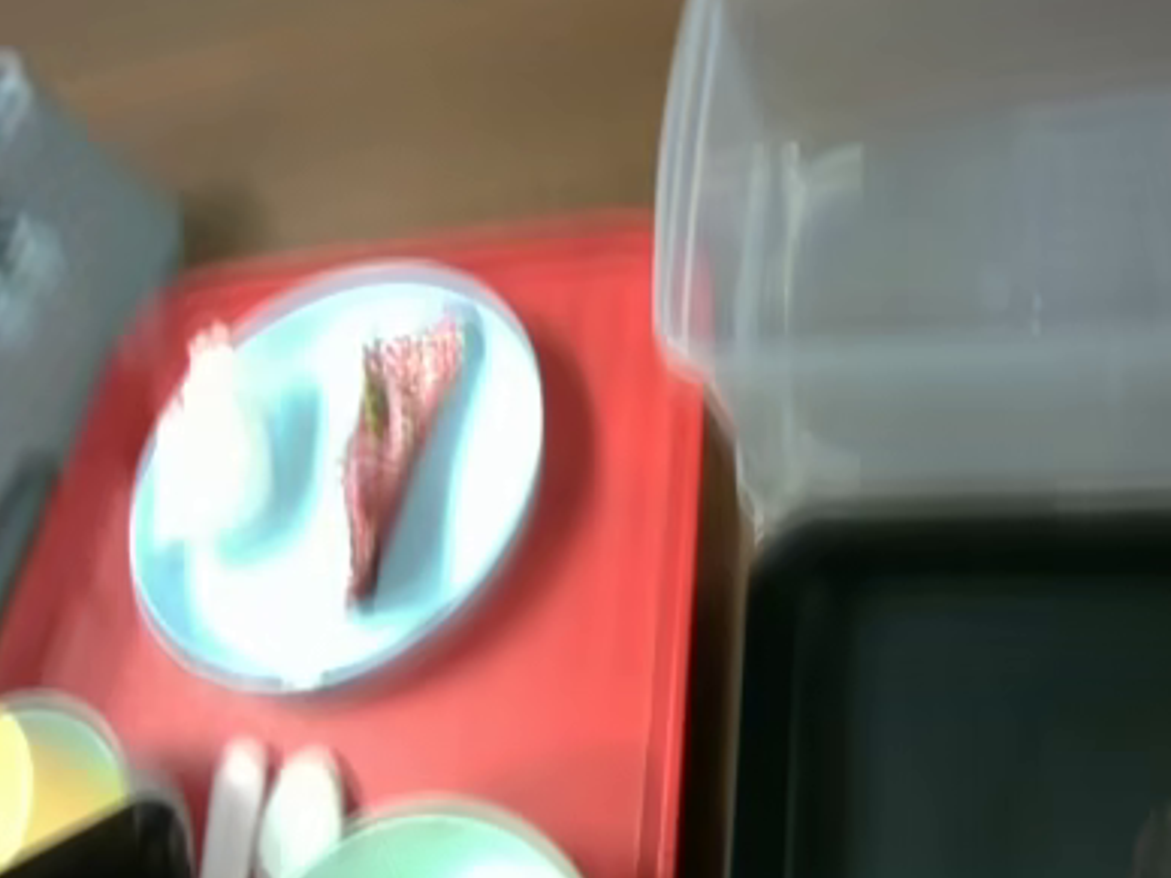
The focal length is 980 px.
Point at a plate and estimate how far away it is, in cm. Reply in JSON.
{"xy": [239, 592], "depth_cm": 39.4}
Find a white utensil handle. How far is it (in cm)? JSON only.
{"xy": [239, 767], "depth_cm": 35.7}
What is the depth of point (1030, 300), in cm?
35.7
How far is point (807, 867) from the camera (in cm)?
29.4
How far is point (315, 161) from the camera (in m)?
0.516
